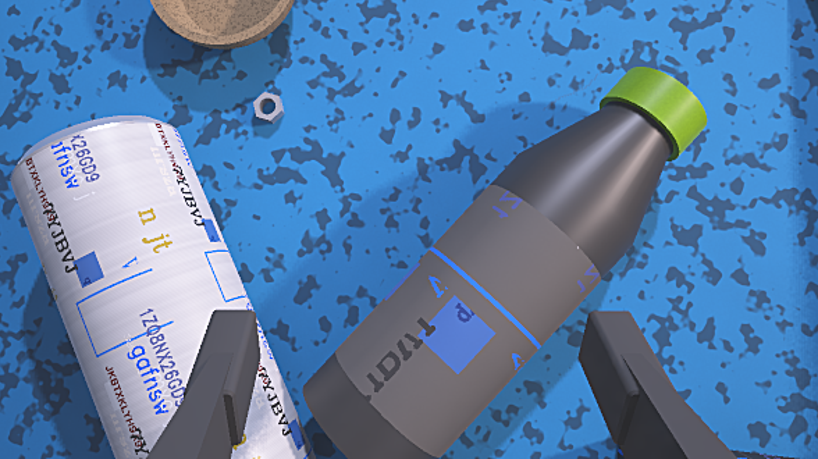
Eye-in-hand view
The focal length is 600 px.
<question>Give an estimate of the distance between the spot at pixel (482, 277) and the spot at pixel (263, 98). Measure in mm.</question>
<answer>106</answer>
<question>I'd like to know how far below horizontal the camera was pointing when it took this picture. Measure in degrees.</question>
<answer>86</answer>
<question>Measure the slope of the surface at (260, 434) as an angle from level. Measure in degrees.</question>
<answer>50</answer>
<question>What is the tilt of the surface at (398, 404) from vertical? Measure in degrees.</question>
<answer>90</answer>
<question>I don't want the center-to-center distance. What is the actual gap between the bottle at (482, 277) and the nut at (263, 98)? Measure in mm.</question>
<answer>76</answer>
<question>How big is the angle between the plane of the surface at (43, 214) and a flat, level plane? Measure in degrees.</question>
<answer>25</answer>
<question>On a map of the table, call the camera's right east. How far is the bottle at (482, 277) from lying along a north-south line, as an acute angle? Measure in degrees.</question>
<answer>47</answer>
